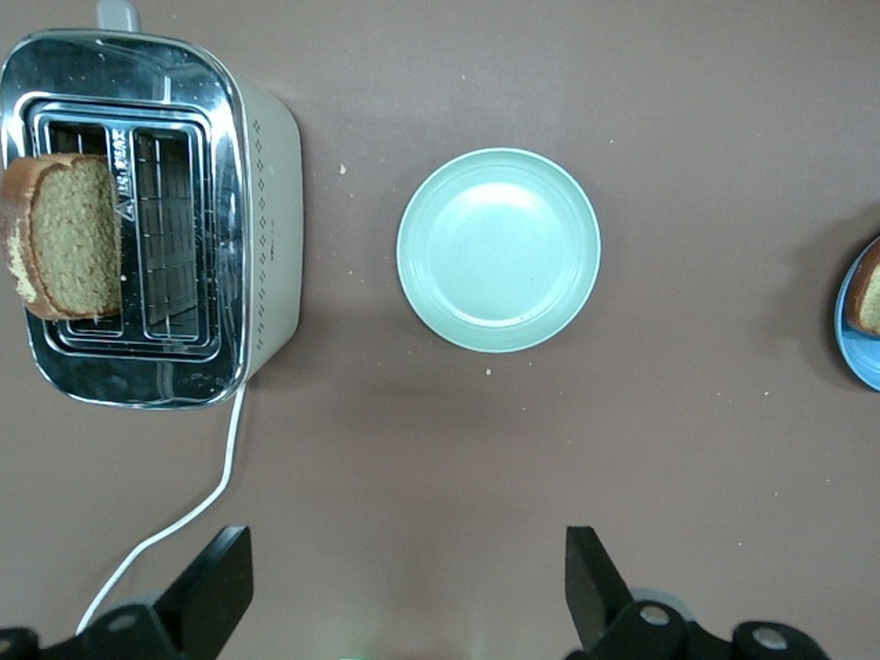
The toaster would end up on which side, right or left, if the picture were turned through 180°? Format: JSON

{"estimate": "right"}

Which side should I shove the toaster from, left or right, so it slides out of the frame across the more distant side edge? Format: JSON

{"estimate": "left"}

